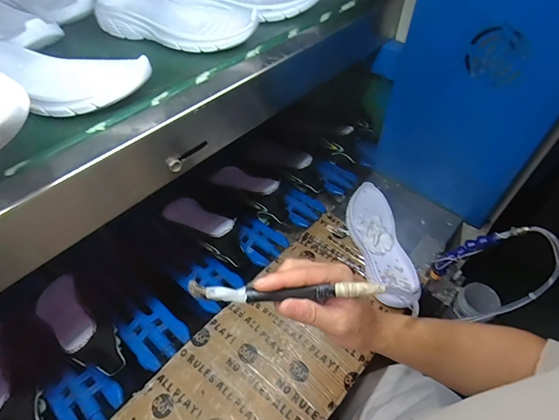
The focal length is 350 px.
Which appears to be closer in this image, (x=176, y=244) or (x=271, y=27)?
(x=271, y=27)

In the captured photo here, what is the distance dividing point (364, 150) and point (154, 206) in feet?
2.036

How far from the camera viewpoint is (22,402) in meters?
0.507

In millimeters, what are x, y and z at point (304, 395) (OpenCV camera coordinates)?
(38, 289, 538)

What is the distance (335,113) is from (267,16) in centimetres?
40.1

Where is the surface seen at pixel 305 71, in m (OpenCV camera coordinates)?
(0.062, -0.327, 0.818)

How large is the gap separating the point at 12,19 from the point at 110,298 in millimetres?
493

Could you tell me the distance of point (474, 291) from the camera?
28.35 inches

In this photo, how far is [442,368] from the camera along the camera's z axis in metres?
0.381

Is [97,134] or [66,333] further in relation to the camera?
[66,333]

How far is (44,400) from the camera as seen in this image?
0.575 metres

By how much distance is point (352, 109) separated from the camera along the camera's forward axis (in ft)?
2.849

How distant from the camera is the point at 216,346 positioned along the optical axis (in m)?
0.584

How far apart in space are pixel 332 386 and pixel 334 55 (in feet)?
2.135

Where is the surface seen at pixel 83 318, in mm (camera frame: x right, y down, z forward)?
(-321, 178, 566)

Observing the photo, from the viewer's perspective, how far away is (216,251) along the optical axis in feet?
2.276

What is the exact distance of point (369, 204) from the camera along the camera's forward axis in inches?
30.61

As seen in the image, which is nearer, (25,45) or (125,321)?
(25,45)

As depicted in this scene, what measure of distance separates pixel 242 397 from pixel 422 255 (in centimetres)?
45.0

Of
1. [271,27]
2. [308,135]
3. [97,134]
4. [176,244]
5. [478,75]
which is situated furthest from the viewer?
[308,135]

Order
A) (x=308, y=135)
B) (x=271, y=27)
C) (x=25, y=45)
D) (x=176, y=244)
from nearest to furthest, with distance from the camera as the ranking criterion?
(x=25, y=45) → (x=271, y=27) → (x=176, y=244) → (x=308, y=135)

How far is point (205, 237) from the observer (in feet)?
2.258

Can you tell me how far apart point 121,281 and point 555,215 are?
1.062 m
